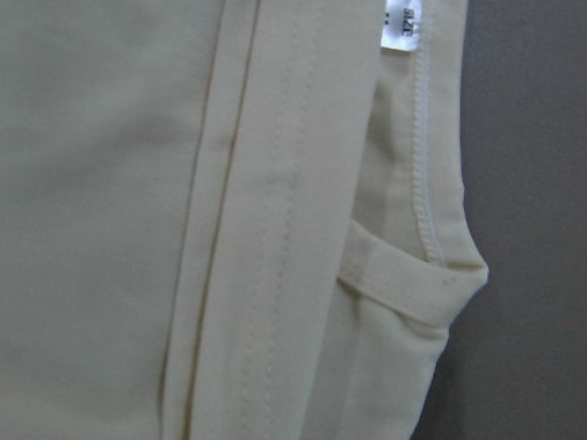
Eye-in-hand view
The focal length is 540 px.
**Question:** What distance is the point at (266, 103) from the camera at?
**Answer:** Roughly 161 mm.

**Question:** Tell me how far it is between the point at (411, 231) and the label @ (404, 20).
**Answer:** Roughly 70 mm.

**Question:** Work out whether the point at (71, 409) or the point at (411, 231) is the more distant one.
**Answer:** The point at (411, 231).

